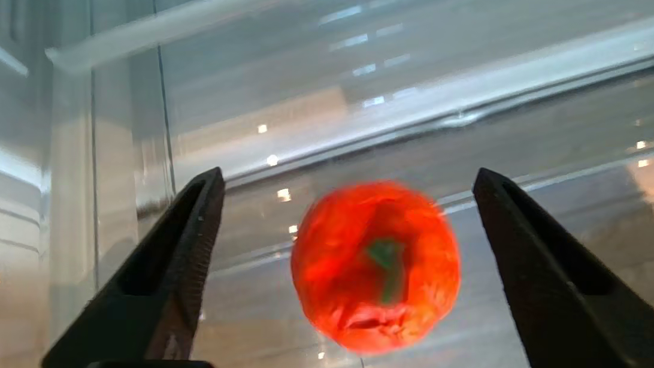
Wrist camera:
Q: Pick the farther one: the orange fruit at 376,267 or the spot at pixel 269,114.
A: spot at pixel 269,114
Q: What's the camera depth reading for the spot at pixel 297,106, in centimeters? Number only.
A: 27.0
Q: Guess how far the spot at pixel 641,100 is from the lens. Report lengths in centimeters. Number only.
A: 29.4
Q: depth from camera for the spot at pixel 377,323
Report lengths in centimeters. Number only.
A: 15.5
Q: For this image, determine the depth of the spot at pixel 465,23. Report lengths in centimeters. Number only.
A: 27.0
